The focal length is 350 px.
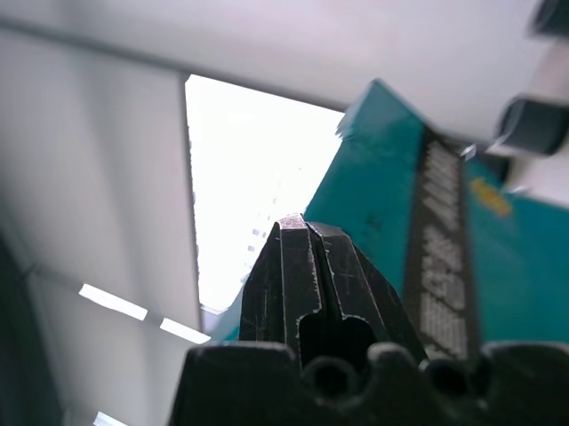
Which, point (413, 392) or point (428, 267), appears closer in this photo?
point (413, 392)

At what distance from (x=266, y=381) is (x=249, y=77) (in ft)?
3.48

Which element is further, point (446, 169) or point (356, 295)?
point (446, 169)

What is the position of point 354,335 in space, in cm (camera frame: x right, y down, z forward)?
(1.3, 2.2, 6.2)

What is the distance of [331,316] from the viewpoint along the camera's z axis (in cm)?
6.4

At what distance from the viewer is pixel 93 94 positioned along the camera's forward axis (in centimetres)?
128.4

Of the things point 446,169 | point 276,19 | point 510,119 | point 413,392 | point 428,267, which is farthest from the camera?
point 276,19

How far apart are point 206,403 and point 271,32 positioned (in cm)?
100.5

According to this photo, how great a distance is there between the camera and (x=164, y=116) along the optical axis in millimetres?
1229

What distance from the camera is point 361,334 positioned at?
0.202 feet

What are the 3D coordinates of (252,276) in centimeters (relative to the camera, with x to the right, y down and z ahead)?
(-0.6, 1.4, 7.4)

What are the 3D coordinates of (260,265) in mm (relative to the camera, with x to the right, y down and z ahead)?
(-4, 12, 75)

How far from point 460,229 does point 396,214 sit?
0.139ft

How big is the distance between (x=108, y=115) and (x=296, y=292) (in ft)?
4.82

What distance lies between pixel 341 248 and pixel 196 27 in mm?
1087

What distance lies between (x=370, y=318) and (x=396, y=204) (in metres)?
0.10

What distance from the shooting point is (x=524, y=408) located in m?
0.04

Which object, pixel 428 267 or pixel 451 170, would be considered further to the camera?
pixel 451 170

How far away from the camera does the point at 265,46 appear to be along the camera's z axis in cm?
94.8

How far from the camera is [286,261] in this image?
70 mm

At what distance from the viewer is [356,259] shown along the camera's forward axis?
7.3 cm

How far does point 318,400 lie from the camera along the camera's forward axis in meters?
0.05

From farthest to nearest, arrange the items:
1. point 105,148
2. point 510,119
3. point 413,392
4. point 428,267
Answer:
point 105,148 > point 510,119 > point 428,267 > point 413,392
